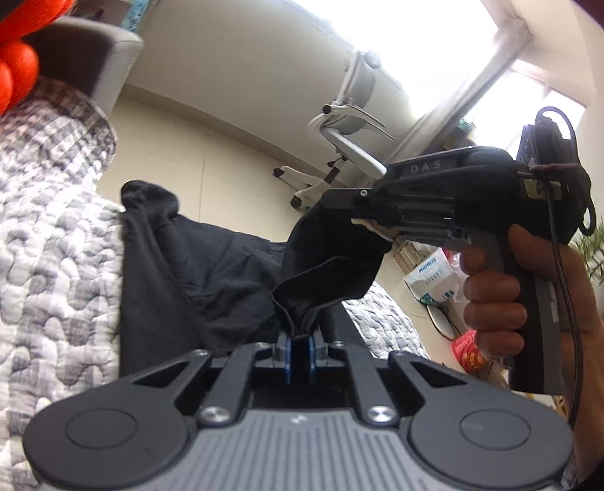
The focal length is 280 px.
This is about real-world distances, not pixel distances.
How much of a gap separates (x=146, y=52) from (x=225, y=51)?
537 mm

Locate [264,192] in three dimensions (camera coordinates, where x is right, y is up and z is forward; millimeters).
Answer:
(-179, 397, 1482)

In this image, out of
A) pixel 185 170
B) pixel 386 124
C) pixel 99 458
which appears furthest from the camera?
pixel 386 124

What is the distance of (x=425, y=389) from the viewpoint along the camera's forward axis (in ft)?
0.21

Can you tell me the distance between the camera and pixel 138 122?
1.24 m

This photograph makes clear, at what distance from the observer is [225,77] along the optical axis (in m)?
1.54

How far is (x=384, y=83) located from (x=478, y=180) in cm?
215.7

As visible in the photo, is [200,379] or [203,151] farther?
[203,151]

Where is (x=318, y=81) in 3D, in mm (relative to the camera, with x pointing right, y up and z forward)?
(151, 1320, 1700)

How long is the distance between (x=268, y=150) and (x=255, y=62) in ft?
2.30

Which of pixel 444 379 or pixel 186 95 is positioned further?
pixel 186 95

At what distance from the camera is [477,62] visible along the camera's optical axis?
1.51 metres

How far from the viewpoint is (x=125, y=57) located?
33.2cm

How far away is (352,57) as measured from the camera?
124.3 centimetres

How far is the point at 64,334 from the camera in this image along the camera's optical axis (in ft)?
0.40

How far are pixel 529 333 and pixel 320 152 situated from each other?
2197 millimetres

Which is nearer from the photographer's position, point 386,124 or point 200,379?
point 200,379

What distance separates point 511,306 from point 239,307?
19.5 centimetres

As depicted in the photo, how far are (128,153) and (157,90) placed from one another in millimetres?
844

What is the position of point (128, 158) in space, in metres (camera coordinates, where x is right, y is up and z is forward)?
(-0.714, 0.454, 0.975)

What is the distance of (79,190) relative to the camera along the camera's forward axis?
8.67 inches

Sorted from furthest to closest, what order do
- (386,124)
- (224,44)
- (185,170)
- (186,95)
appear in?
(386,124), (186,95), (224,44), (185,170)

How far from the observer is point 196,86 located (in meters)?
1.53
